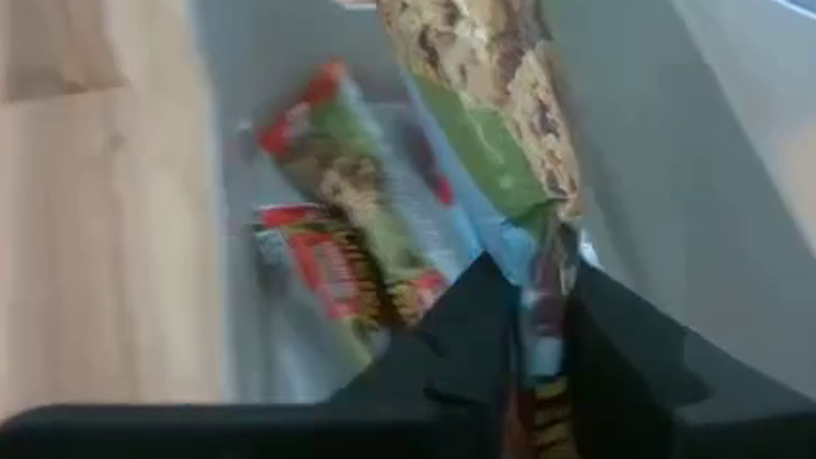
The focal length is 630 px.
Operator: Sideways distance, fingertips to the granola bar at column 469, row 49? Roughly is fine. Reply in plain English.
Robot: It comes to 1 centimetre to the left.
Operator: Along the hand's up/down axis, how far is the granola bar at column 469, row 49 from the gripper's pointing line? Roughly is fine. Reply in plain English.
Robot: Jog 4 centimetres up.
Operator: Report the depth value at the granola bar at column 469, row 49. Roughly is fine. Reply in plain English.
Robot: Roughly 9 centimetres.
